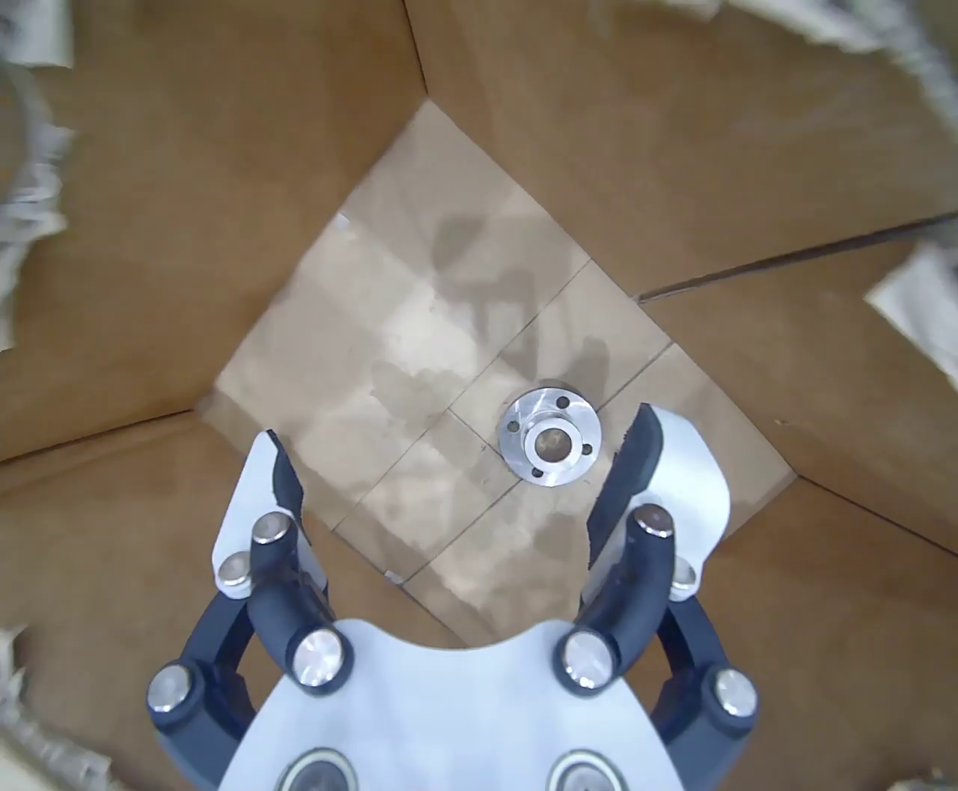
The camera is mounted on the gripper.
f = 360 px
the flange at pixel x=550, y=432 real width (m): 0.06
